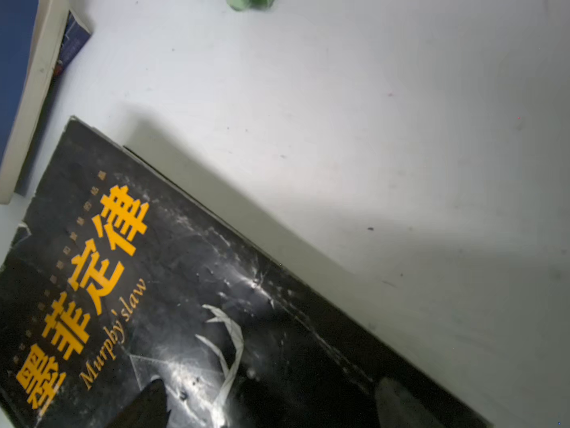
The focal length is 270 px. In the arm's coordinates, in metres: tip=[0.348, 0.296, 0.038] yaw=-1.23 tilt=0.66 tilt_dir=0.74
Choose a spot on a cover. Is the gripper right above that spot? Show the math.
Cover: at (172, 293)
Going straight down, the gripper lands at: (274, 384)
Gap right in the image: about -0.046 m
Gap up in the image: about 0.031 m
Image right, in the arm's axes = (cos(yaw), sin(yaw)) = (cos(-1.23), sin(-1.23)) = (0.334, -0.942)
Image up, in the arm's axes = (-sin(yaw), cos(yaw)) = (0.942, 0.334)
Move = gap right * image right + gap up * image up = -0.046 * (0.334, -0.942) + 0.031 * (0.942, 0.334) = (0.014, 0.054) m
New position = tip + move = (0.348, 0.296) + (0.014, 0.054) = (0.362, 0.350) m
Distance to move = sqrt(0.014^2 + 0.054^2) = 0.056 m
Lined up (within 0.02 m)? 0.056 >= 0.02, so no
